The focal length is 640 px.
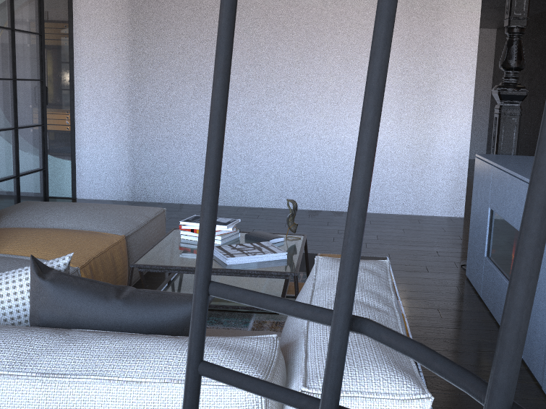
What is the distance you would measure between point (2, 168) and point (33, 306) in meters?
3.65

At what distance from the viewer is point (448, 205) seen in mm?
6328

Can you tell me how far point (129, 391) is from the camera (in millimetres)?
1312

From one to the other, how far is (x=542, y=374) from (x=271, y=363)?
1.75 meters

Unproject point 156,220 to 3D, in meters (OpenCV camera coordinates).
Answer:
(-0.77, 0.10, 4.34)

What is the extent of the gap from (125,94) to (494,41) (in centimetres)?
774

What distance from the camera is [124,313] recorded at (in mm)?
1600

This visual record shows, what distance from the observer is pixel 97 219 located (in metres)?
3.96

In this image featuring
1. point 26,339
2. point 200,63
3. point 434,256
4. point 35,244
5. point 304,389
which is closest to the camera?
point 304,389

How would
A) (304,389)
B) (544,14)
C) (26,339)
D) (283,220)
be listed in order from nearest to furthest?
(304,389)
(26,339)
(283,220)
(544,14)

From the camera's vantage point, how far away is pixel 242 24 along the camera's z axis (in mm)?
6224

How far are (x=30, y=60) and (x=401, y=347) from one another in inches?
214

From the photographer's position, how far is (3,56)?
16.0 ft

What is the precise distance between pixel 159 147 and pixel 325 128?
1.68 m

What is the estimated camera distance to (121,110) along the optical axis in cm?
650

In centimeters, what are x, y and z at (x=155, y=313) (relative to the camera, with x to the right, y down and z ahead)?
(-29, 27, 161)

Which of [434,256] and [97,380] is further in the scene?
[434,256]

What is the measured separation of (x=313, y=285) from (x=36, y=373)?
0.88 m

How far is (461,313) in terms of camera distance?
3572 mm

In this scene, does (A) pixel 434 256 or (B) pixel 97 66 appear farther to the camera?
(B) pixel 97 66

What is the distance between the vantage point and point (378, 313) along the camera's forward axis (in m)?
1.67

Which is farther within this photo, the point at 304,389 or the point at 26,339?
the point at 26,339

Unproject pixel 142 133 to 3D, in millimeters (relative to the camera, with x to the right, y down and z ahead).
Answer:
(-1303, -717, 6520)
